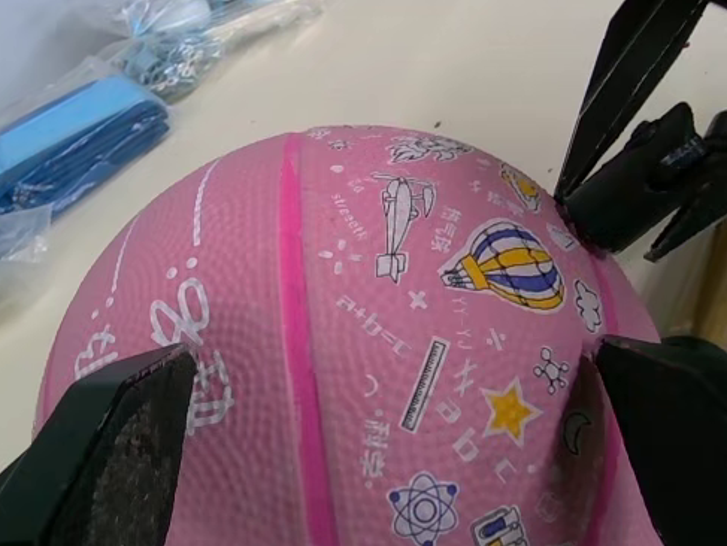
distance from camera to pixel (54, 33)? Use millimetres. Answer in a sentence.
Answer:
The distance from the camera to pixel (54, 33) is 646 millimetres.
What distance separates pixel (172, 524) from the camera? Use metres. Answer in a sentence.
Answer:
The range from the camera to pixel (172, 524) is 0.09 metres.
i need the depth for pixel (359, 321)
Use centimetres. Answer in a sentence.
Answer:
Relative to the camera, pixel (359, 321) sits at a depth of 10 centimetres.
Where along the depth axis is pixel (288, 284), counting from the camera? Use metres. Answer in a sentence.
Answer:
The depth of pixel (288, 284) is 0.10 metres.
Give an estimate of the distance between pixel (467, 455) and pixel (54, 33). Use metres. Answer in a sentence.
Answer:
Measured point to point, pixel (467, 455) and pixel (54, 33) are 0.72 metres apart.
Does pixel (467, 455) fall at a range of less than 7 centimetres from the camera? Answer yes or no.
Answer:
No
